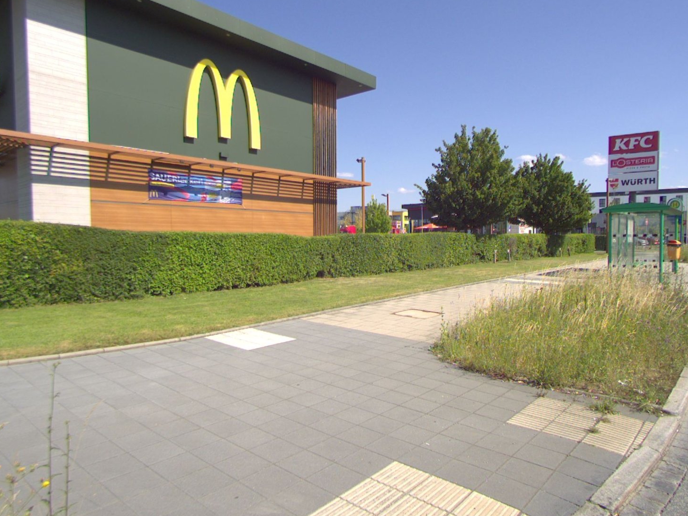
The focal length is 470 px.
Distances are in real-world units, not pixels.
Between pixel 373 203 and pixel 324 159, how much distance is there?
81.8 feet

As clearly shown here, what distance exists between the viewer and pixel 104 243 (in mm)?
9958

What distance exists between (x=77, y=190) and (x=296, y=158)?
31.1 feet

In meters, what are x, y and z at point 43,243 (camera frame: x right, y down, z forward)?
(-5.83, -0.26, 9.24)

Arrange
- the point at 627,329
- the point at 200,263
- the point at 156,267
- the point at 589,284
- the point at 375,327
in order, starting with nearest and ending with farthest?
the point at 627,329 → the point at 375,327 → the point at 589,284 → the point at 156,267 → the point at 200,263

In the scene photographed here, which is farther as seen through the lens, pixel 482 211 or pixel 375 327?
pixel 482 211

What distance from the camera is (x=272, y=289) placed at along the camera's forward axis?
12.1 m

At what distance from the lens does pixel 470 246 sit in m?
21.8

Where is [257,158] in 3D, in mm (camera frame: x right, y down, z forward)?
(-3677, -4046, 20058)

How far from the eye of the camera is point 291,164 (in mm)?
21428

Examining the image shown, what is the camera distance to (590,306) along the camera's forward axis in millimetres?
7708

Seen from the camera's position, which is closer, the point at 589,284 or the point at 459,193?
the point at 589,284

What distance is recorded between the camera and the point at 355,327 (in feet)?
25.2

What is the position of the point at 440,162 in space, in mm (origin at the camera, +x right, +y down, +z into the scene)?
(5128, -4871, 24882)

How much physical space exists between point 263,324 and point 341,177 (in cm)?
1536

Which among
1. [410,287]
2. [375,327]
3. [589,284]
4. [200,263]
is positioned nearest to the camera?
[375,327]

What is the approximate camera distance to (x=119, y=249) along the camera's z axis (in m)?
10.2

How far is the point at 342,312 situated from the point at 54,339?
4.72m

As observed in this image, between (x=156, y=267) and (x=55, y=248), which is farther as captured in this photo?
(x=156, y=267)

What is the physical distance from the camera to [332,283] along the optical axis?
13.4 meters

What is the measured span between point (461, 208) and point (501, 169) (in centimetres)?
259

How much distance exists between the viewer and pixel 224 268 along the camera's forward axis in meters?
12.0

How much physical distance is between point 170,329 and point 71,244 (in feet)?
12.8
